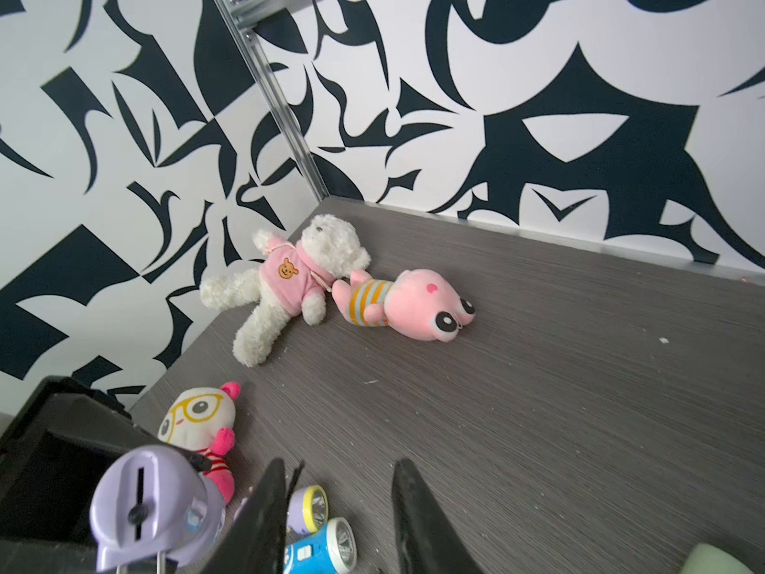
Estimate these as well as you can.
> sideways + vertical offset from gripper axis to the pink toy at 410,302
right: 8.4 cm and down: 12.2 cm
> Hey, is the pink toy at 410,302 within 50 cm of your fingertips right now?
yes
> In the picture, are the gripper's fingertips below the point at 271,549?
no
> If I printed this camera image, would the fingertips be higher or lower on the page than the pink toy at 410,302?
lower
